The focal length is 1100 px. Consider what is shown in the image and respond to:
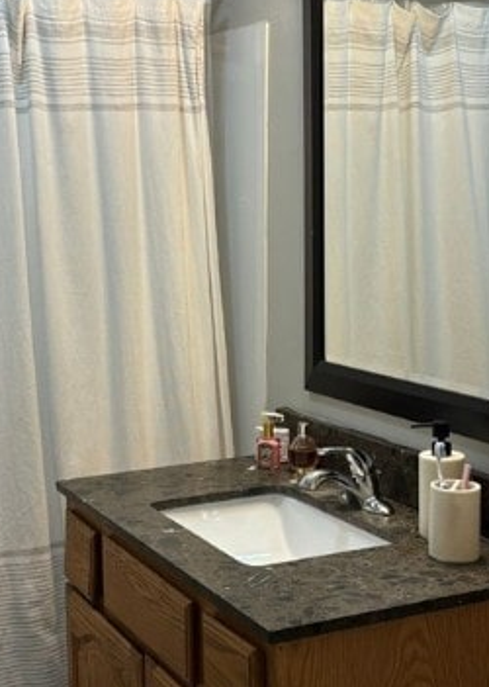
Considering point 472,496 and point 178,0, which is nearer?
point 472,496

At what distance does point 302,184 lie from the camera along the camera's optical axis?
8.14ft

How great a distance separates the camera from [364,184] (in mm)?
2281

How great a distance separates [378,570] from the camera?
1.83 metres

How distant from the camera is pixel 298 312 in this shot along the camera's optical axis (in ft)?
8.31

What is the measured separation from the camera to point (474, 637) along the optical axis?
1758 millimetres

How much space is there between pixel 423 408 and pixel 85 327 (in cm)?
90

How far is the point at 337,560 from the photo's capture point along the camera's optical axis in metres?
1.88

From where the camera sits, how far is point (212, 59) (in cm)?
283

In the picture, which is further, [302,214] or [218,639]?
[302,214]

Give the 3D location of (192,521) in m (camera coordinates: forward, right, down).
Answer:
(2.25, -0.11, 0.36)

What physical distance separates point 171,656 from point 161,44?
1.49 metres

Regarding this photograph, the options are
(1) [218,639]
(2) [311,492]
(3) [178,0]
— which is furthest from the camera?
(3) [178,0]

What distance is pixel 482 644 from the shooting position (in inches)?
69.5

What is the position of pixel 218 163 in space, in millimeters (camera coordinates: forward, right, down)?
(2838, -69, -460)

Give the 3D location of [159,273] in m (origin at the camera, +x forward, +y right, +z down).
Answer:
(2.70, -0.21, -0.17)

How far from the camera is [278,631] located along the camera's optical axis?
5.19 ft

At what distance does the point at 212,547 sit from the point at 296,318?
75 centimetres

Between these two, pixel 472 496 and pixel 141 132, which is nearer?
pixel 472 496

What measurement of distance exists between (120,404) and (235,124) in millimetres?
747

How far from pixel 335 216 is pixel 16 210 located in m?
0.73

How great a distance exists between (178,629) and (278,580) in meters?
0.22

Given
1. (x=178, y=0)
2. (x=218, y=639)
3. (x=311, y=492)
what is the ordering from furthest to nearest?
(x=178, y=0), (x=311, y=492), (x=218, y=639)
